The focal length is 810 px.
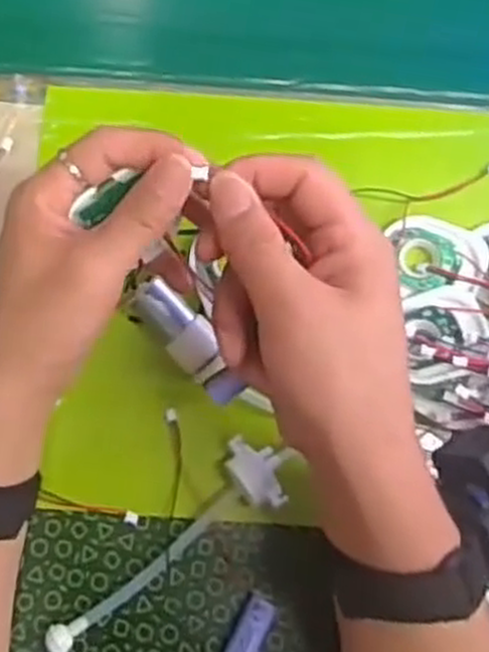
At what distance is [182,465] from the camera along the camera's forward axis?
17.35 inches

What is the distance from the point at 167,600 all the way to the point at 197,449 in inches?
3.01

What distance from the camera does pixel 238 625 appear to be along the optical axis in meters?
0.434

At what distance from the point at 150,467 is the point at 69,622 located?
8.5cm

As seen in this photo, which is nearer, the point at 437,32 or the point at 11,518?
the point at 11,518

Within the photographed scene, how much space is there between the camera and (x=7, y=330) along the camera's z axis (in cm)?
33.2

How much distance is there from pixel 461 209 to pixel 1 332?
10.92 inches

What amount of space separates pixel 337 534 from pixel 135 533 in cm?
11.9

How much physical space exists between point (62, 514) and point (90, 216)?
6.79 inches

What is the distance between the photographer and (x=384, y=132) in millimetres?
471

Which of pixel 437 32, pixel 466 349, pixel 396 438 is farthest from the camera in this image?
pixel 437 32

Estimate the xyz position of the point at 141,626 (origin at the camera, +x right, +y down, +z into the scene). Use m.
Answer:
(-0.055, 0.151, 0.431)

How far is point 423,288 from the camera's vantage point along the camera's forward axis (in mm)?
461

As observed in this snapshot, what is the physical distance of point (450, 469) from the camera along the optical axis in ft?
1.233

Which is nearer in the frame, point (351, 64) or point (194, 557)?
point (194, 557)

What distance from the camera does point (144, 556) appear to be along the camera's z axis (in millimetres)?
434

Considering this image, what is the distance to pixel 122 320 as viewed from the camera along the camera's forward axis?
44.5cm

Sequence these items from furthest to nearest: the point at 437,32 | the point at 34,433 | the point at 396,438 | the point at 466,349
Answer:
1. the point at 437,32
2. the point at 466,349
3. the point at 34,433
4. the point at 396,438

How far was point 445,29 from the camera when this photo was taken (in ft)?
3.574

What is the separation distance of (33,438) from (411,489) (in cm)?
16.5

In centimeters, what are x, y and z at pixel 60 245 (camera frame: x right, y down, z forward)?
(-7.7, -3.4, 32.7)

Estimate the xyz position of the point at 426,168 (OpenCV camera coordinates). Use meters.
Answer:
(0.104, -0.093, 0.476)

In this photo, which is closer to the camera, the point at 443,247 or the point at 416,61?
the point at 443,247
